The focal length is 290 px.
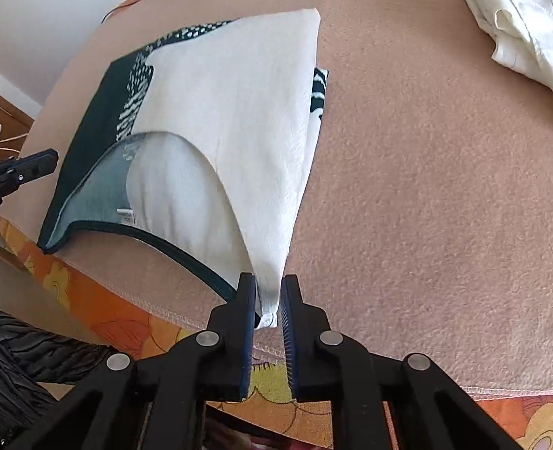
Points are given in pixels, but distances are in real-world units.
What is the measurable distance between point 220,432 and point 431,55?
25.03 inches

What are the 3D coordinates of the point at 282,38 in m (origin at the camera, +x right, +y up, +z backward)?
(0.006, 0.138, -0.182)

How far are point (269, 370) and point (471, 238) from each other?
0.13 meters

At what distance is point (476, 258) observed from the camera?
4.84 inches

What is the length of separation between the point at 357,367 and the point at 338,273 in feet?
0.26

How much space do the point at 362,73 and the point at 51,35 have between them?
1.15 metres

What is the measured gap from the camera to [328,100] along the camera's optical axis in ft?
0.58

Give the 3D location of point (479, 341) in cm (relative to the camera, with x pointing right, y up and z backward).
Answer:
(10.4, -6.0, -11.1)

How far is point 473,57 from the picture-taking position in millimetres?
152

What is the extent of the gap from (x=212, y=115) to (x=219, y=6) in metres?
0.21

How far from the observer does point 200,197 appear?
0.16 meters

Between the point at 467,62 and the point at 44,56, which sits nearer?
the point at 467,62

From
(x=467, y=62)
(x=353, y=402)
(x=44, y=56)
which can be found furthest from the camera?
(x=44, y=56)

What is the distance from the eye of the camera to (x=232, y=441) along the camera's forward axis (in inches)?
17.07

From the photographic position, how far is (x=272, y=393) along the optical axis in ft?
0.45

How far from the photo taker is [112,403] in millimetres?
49

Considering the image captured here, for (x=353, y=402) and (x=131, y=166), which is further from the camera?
(x=131, y=166)

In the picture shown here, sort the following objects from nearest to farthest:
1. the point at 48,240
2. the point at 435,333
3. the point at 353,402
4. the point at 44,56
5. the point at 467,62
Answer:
the point at 353,402 < the point at 435,333 < the point at 467,62 < the point at 48,240 < the point at 44,56

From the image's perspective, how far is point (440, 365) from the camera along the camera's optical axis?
11.4 cm

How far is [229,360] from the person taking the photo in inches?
2.90

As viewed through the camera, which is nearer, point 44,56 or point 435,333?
point 435,333

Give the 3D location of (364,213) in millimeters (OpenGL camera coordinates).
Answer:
(47, 6, -148)

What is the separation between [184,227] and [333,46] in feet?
0.57
